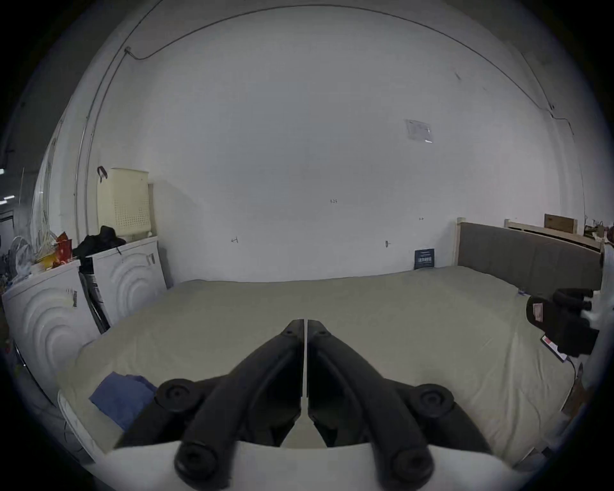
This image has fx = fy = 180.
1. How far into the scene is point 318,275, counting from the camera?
112.5 centimeters.
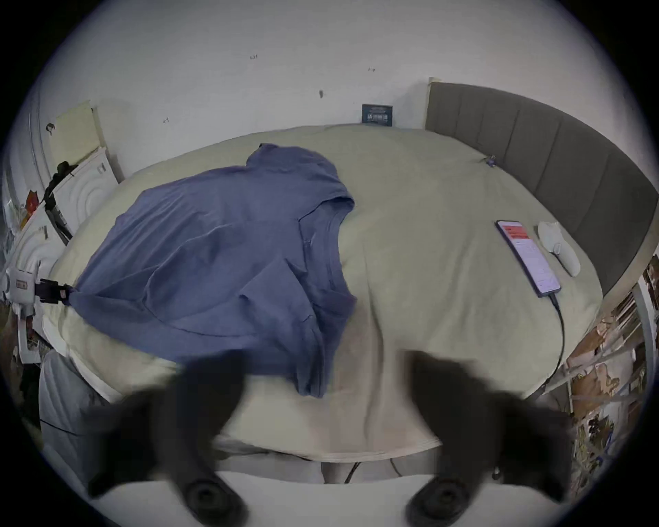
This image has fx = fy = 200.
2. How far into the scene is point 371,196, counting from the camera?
30.6 centimeters.
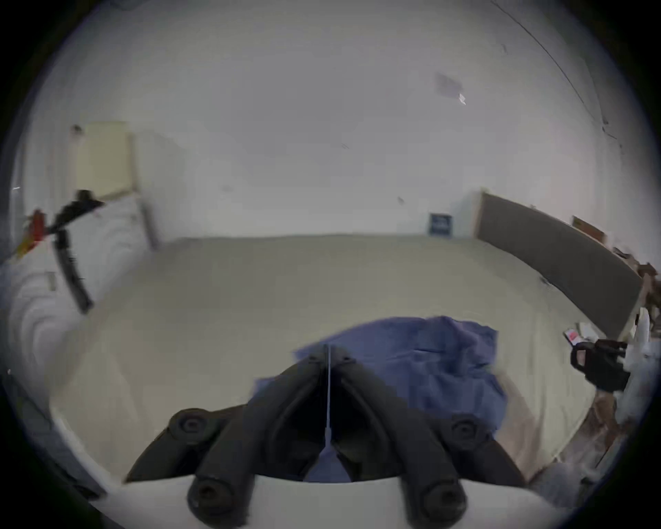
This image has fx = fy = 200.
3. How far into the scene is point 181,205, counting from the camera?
92.0 centimeters.
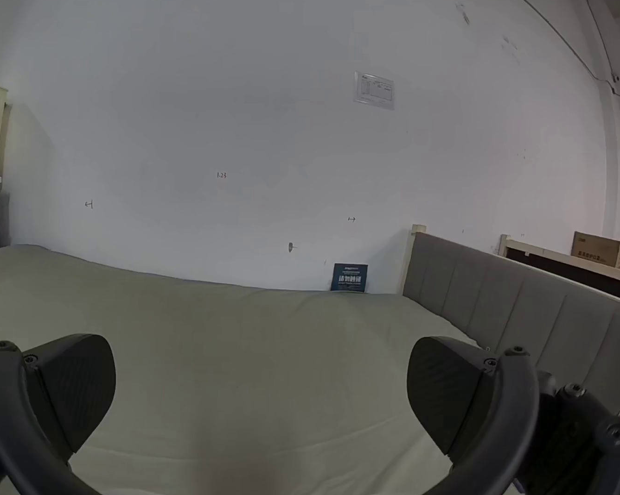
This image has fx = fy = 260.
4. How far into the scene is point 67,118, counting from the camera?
76.6 centimeters.
